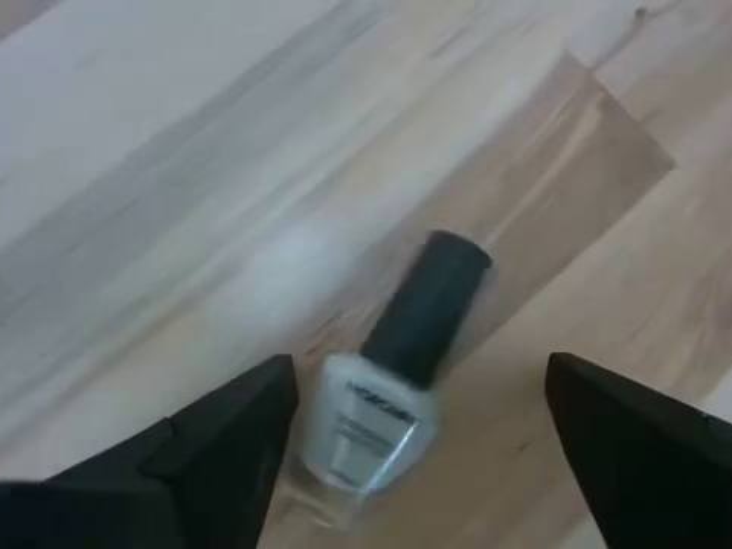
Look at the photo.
the pale nail polish bottle offset left or right of the fingertips (inches; positive means right): -0.5
end effector line-up move for the dark cap (inches; use signs: + is right and down): (0.0, -0.4)
wrist-cam vertical offset from the tool axis to the pale nail polish bottle (inches; positive means down): 0.3
